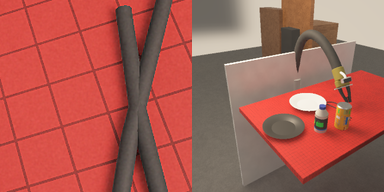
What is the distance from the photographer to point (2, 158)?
16.7cm

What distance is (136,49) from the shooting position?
17.4 centimetres

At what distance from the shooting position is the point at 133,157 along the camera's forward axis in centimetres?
16.2

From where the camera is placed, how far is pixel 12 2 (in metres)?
0.187

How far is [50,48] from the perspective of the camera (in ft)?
0.591

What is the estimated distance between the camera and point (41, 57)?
0.179 metres
